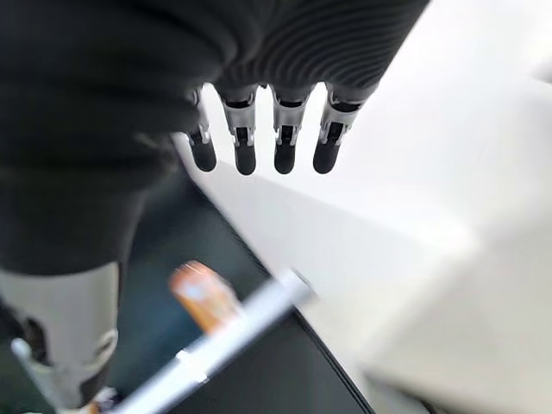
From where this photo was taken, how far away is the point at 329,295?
About 0.759 m.

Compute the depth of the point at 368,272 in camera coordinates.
About 0.743 m.

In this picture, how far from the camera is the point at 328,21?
About 0.067 m.

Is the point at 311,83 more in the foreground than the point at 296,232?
Yep.

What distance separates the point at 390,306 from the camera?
About 0.695 m.

